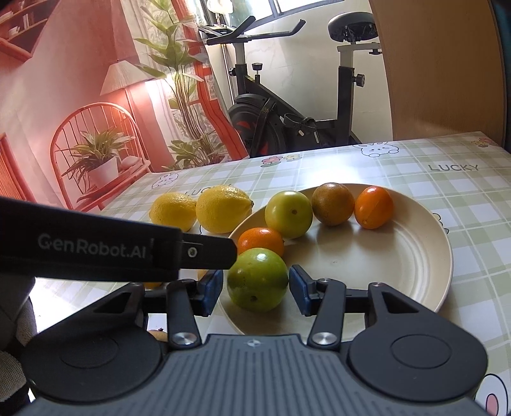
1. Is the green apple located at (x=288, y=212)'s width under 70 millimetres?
yes
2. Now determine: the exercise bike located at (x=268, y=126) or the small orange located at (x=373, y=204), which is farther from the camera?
The exercise bike is farther.
